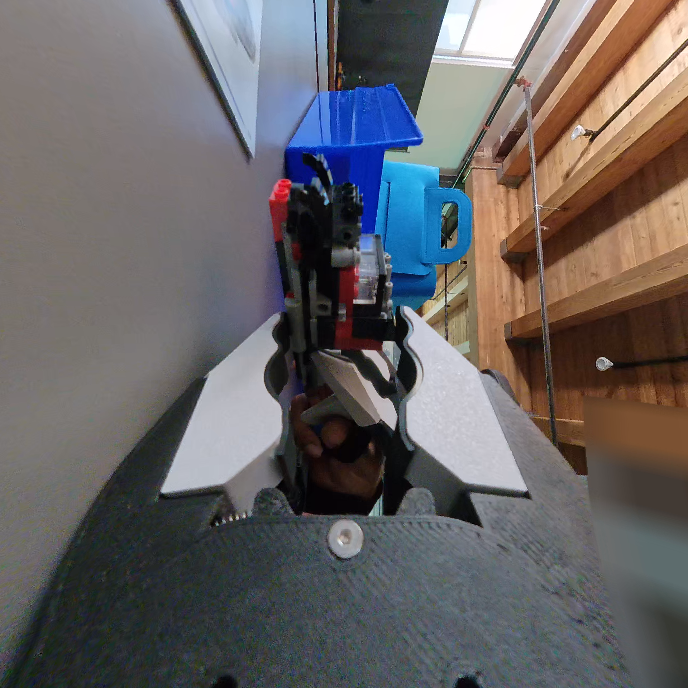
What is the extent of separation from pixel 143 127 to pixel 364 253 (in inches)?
3.38

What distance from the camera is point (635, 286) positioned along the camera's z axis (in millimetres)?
2218

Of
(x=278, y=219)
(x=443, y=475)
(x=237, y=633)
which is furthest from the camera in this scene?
(x=278, y=219)

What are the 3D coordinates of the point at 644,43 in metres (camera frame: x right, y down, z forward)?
(2.680, -2.673, 2.571)

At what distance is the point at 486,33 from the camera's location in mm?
3167

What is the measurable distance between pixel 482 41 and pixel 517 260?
8.358 feet

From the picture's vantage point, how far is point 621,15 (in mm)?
2467

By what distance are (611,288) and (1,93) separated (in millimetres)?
3329

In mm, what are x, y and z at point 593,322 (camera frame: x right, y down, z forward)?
(2516, -215, 2910)

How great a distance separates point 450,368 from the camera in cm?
9.5

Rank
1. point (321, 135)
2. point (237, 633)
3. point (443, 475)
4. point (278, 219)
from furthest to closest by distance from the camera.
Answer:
1. point (321, 135)
2. point (278, 219)
3. point (443, 475)
4. point (237, 633)

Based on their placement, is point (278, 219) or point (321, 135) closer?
point (278, 219)

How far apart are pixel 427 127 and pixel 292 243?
5201 millimetres

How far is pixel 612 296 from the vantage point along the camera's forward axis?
2404mm

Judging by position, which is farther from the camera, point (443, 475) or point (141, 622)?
point (443, 475)

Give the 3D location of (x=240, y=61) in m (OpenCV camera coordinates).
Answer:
(-0.043, -0.118, 0.121)

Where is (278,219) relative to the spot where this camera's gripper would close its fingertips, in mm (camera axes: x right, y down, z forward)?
(-25, -31, -43)

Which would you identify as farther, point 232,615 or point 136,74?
point 136,74

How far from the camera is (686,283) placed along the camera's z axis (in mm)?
2017

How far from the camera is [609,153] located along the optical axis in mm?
2508

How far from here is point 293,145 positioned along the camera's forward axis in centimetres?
22.0

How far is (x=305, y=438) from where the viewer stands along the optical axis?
0.252m

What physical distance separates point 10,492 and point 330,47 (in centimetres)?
235.3

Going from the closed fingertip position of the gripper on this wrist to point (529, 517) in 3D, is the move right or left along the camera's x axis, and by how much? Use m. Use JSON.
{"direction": "right", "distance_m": 0.036}

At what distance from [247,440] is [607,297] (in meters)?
3.306

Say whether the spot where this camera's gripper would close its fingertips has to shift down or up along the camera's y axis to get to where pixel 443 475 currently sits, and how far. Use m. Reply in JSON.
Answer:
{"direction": "down", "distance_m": 0.046}

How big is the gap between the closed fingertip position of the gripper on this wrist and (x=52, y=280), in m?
0.115
